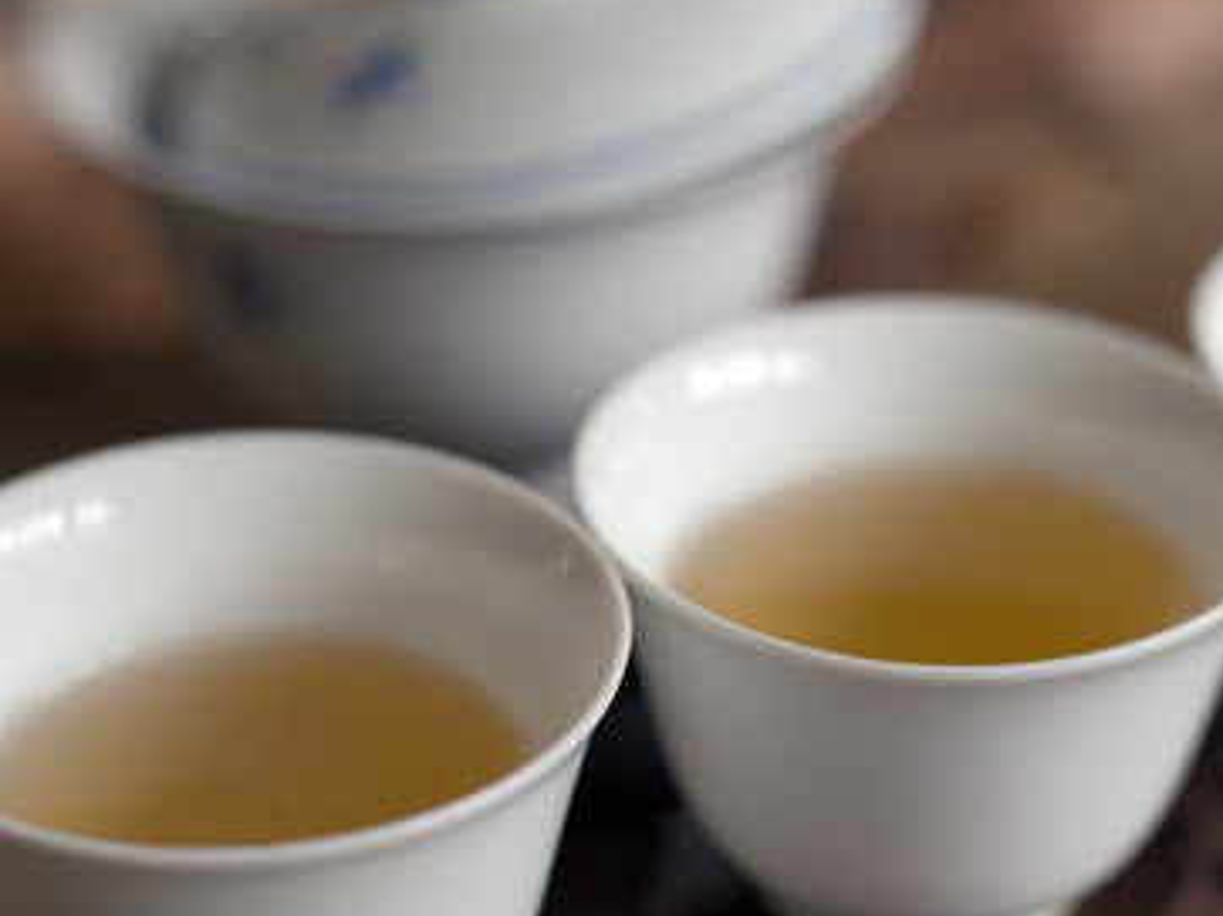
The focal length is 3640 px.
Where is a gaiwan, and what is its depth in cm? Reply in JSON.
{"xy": [481, 113], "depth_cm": 36.7}
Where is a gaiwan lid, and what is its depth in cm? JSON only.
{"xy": [535, 32], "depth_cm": 37.4}
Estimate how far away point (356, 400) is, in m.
0.378
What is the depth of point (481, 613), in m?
0.316
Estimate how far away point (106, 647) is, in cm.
32.0
